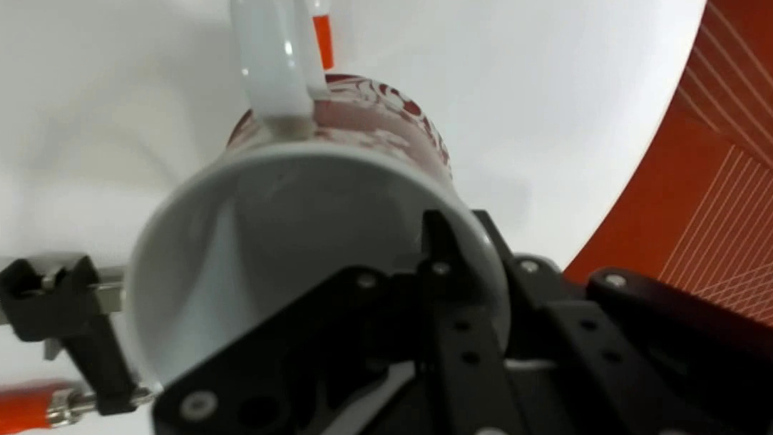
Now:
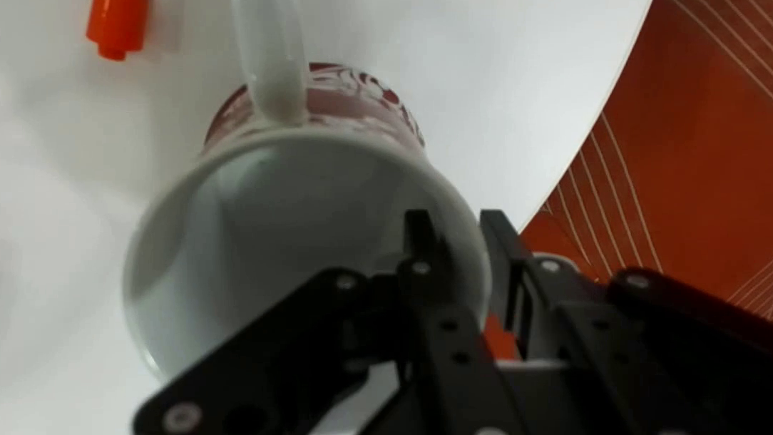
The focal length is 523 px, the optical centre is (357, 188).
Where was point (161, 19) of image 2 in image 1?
[337, 38]
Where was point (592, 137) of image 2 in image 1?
hidden
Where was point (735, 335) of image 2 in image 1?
on the gripper
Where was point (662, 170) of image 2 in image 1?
[771, 16]
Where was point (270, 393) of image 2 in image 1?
on the gripper
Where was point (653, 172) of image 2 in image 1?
[762, 22]
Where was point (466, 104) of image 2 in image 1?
[589, 17]
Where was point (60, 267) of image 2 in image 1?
hidden
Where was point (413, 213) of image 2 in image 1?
on the gripper
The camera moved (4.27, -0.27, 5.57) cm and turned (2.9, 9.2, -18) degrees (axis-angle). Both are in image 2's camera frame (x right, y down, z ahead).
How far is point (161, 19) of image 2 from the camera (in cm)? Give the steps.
Match in image 1: (337, 38)
Lens distortion: small
With the camera's turn undone = (337, 38) rotated by (-2.9, -9.2, 18) degrees = (298, 52)
Parallax in x = 298 − 161 = 137 px
Pixels from centre = 298 − 357 = -59 px
Depth = (focal length × move right − pixels from centre × move ahead) / parallax = (523 × 4.27 − (-59) × 5.57) / 137 = (2233.21 − (-328.63)) / 137 = 2561.84 / 137 = 18.7 cm
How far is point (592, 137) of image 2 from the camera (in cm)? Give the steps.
Match in image 1: hidden, so can't triangulate
Depth by eye ≈ 54.5 cm
